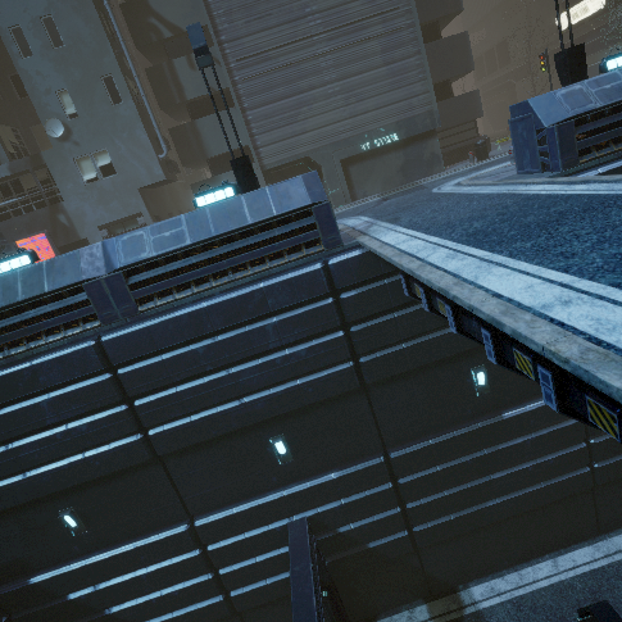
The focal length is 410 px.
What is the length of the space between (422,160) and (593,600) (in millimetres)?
18489

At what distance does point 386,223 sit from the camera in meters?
11.6

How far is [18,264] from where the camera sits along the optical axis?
11.5 metres

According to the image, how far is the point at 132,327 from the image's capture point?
10.3 meters

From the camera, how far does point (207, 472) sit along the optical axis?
11.8 m

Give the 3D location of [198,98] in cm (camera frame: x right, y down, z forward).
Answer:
(-600, -1137, 2162)

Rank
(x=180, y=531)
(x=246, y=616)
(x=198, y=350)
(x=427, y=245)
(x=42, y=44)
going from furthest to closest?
(x=42, y=44) > (x=246, y=616) > (x=180, y=531) > (x=198, y=350) > (x=427, y=245)

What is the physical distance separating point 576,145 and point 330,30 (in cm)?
1338

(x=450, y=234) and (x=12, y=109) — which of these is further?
(x=12, y=109)

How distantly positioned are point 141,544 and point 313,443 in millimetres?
5715

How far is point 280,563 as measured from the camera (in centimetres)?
1268

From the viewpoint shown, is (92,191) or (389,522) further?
(92,191)

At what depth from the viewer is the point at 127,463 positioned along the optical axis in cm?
1125

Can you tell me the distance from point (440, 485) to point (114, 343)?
10.0m

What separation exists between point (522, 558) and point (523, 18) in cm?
4548

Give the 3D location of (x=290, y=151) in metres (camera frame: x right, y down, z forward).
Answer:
(-0.98, -7.77, 19.77)

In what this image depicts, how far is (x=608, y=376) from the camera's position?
2.75 m

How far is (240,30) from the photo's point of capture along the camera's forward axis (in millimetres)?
18117

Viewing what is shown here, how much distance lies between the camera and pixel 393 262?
757 centimetres

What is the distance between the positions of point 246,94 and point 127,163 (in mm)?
7036

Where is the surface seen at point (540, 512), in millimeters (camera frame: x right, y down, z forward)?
(7423, 6480, 13349)

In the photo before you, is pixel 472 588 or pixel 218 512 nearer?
pixel 218 512

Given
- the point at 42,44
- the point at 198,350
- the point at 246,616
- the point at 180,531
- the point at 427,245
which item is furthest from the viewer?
the point at 42,44
